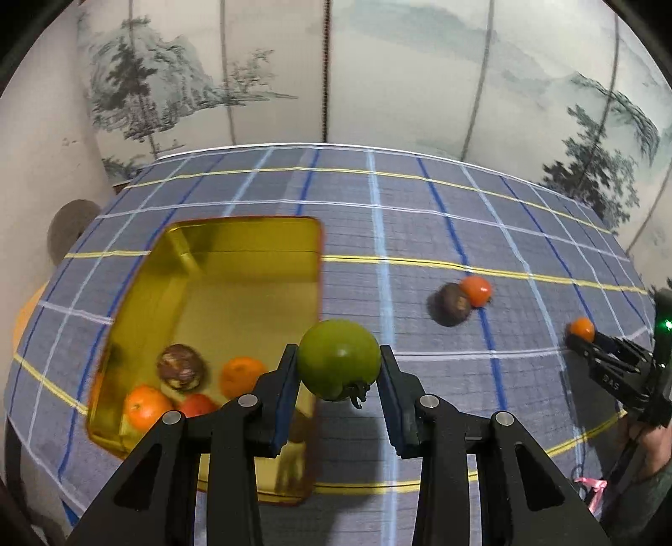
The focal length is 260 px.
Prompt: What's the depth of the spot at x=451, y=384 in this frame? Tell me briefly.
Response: About 7.5 inches from the camera.

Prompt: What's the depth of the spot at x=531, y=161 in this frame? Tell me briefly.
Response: About 25.8 inches from the camera.

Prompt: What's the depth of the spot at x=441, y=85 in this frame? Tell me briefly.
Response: About 23.1 inches from the camera.

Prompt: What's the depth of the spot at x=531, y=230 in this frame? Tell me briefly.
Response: About 13.6 inches from the camera.

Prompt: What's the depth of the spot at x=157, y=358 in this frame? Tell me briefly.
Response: About 7.5 inches from the camera.

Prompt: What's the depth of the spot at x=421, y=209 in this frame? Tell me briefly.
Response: About 13.7 inches from the camera.

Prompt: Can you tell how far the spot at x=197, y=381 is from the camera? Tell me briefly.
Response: Close to 6.9 inches.

